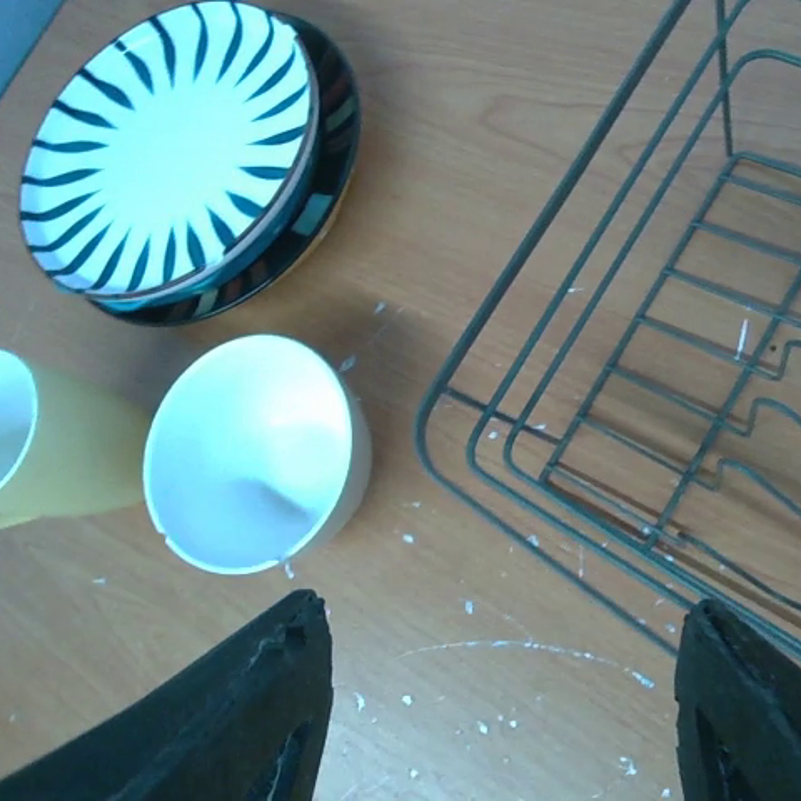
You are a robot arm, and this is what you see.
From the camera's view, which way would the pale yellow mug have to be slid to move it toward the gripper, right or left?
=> right
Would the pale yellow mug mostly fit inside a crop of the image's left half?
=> yes
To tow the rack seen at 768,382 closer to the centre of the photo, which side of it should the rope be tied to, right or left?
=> left
